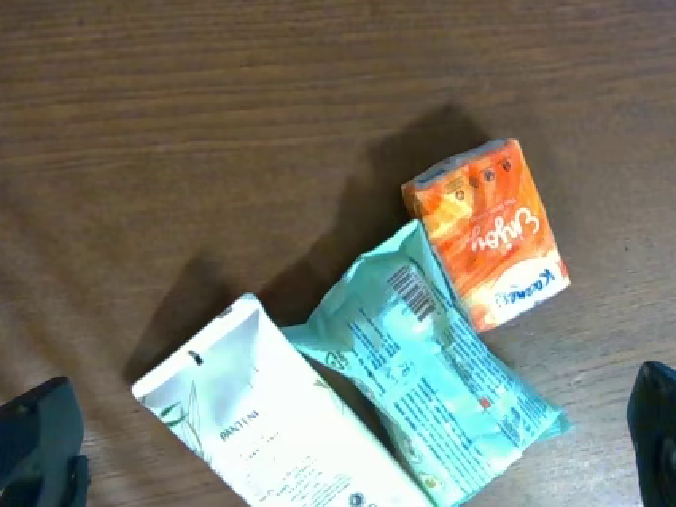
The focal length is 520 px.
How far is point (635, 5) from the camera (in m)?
0.244
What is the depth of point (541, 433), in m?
0.233
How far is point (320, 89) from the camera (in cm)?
22.9
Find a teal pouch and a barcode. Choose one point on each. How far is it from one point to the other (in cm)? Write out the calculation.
Teal pouch: pixel (385, 331), depth ≈ 21.5 cm
Barcode: pixel (407, 283), depth ≈ 22.0 cm
Offset across the image ≈ 2.2 cm
Depth offset = 22.0 − 21.5 = 0.5 cm
Total distance = √(offset across the image² + depth offset²) = √(2.2² + 0.5²) = 2.3 cm
